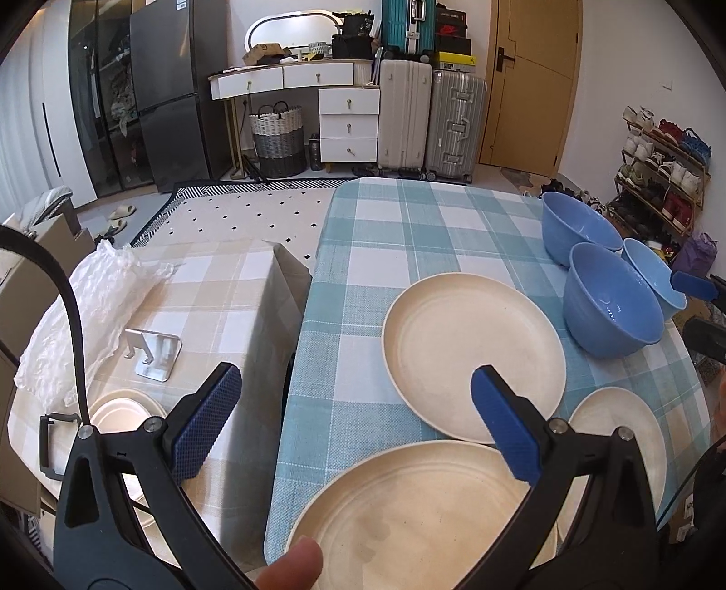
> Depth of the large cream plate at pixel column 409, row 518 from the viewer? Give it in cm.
17.7cm.
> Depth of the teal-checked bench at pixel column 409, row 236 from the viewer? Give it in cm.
49.9cm.
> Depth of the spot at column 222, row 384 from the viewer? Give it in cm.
9.1cm.
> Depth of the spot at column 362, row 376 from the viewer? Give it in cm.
29.8cm.
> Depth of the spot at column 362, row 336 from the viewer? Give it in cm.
33.9cm.
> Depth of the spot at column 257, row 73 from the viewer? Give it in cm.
149.6cm.
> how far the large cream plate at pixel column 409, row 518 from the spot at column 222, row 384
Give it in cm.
21.2cm.
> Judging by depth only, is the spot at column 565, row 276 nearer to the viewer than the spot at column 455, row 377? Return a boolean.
False
